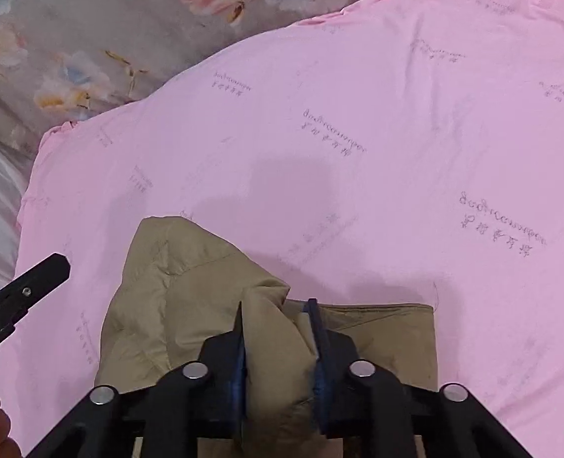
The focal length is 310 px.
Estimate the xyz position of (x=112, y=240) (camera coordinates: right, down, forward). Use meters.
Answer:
(-0.283, 0.018, 0.461)

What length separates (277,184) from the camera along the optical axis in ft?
1.201

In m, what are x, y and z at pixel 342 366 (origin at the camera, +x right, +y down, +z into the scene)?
(0.018, 0.040, 0.083)

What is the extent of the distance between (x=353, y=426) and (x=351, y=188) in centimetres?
27.5

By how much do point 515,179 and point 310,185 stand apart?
22.6 cm

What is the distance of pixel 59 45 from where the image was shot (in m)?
0.456

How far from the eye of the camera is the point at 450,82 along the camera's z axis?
32.3 centimetres

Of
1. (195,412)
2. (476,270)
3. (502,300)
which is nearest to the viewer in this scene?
(195,412)

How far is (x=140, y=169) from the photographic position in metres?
0.525

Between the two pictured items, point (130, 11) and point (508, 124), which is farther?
point (130, 11)

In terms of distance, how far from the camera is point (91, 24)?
0.434 m

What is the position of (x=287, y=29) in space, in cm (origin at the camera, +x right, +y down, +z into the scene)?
(1.3, -38.6, 50.7)

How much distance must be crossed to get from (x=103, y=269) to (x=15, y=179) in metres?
0.542

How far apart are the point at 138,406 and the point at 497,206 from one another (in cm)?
30.4

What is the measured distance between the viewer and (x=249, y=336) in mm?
100

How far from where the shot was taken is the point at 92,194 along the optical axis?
546 mm

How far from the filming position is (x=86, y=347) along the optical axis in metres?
0.365

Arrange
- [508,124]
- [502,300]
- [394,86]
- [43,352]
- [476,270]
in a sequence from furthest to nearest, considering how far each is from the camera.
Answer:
[43,352], [394,86], [508,124], [476,270], [502,300]

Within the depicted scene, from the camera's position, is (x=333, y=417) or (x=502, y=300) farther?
(x=502, y=300)

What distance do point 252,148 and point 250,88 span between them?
135 millimetres

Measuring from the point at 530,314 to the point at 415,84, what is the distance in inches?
12.03

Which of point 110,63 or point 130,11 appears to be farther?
point 110,63

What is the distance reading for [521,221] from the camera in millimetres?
221
